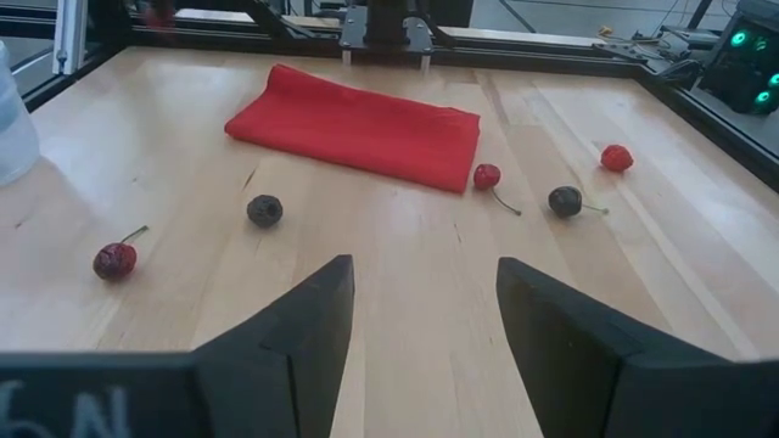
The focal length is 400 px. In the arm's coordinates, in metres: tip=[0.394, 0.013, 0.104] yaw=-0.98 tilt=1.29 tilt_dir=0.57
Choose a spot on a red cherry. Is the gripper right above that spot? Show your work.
Red cherry: pixel (116, 260)
Spot straight below the gripper: below the picture
Gap right in the picture ~ -0.169 m
Gap up in the picture ~ 0.098 m
Picture right, in the arm's axes = (cos(yaw), sin(yaw)) = (cos(-0.98), sin(-0.98)) = (0.557, -0.830)
Picture up, in the arm's axes = (-sin(yaw), cos(yaw)) = (0.830, 0.557)
Move = gap right * picture right + gap up * picture up = -0.169 * (0.557, -0.830) + 0.098 * (0.830, 0.557) = (-0.013, 0.195) m
New position = tip + move = (0.394, 0.013) + (-0.013, 0.195) = (0.381, 0.208) m
Length of the move = sqrt((-0.013)**2 + 0.195**2) = 0.195 m
Lined up (within 0.02 m)? 0.195 >= 0.02, so no
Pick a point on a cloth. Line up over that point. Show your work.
Cloth: pixel (364, 128)
Spot straight below the gripper: below the picture
Gap right in the picture ~ -0.030 m
Gap up in the picture ~ 0.285 m
Picture right, in the arm's axes = (cos(yaw), sin(yaw)) = (cos(-0.98), sin(-0.98)) = (0.557, -0.830)
Picture up, in the arm's axes = (-sin(yaw), cos(yaw)) = (0.830, 0.557)
Move = gap right * picture right + gap up * picture up = -0.030 * (0.557, -0.830) + 0.285 * (0.830, 0.557) = (0.220, 0.184) m
New position = tip + move = (0.394, 0.013) + (0.220, 0.184) = (0.614, 0.197) m
Length of the move = sqrt(0.220**2 + 0.184**2) = 0.287 m
Lined up already (within 0.02 m)? 0.287 >= 0.02, so no
